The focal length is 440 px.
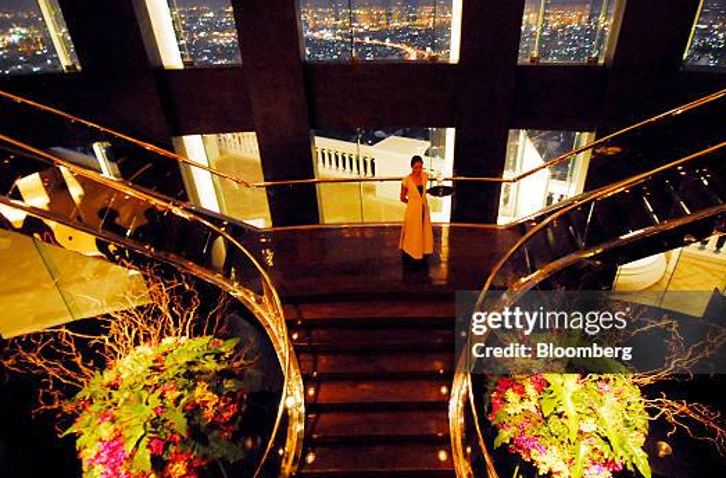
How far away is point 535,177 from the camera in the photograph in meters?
8.09

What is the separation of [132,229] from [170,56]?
333 cm

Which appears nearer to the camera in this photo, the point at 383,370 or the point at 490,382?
the point at 490,382

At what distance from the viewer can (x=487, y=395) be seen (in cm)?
385

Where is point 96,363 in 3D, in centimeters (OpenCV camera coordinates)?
(-409, 191, 698)

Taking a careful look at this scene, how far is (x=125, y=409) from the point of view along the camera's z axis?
121 inches

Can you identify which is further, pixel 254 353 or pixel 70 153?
pixel 70 153

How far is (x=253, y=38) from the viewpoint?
6.55m

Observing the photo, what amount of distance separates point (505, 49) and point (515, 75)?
0.42m

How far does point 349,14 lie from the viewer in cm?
694

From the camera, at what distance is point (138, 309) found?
21.3 feet

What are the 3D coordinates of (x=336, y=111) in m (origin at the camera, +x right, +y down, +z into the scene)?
(-0.42, -2.05, 7.17)

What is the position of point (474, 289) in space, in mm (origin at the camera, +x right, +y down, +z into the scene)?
(1322, 602, 5221)

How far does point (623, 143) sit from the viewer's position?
6.32 m

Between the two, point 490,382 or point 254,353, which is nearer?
point 490,382

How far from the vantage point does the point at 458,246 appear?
6092 millimetres

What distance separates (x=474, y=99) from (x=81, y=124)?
19.6 ft

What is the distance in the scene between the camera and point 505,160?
7.14m

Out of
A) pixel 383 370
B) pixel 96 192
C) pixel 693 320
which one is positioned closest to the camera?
pixel 383 370

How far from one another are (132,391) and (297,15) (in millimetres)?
5452

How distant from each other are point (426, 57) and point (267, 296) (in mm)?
4470

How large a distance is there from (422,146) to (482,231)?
2307 millimetres

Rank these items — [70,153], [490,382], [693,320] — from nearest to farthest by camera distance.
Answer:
[490,382], [693,320], [70,153]
